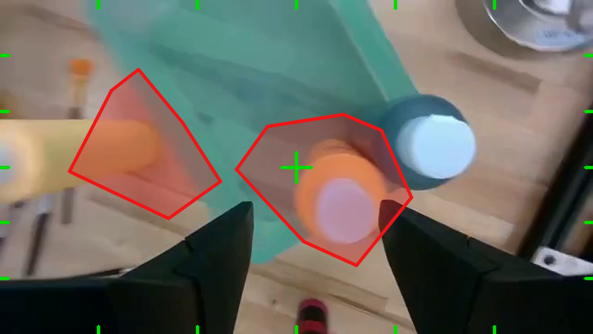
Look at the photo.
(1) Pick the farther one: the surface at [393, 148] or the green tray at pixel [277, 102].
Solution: the green tray at pixel [277, 102]
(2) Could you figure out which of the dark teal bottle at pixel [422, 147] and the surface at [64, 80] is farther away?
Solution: the surface at [64, 80]
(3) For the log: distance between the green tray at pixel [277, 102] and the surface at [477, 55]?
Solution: roughly 190 mm
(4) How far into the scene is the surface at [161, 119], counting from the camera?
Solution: roughly 306 mm
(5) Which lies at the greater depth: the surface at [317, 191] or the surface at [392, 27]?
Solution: the surface at [392, 27]
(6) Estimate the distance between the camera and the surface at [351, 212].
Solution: roughly 133 mm
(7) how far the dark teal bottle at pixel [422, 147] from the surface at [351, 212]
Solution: roughly 41 mm
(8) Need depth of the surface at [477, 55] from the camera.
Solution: roughly 273 mm
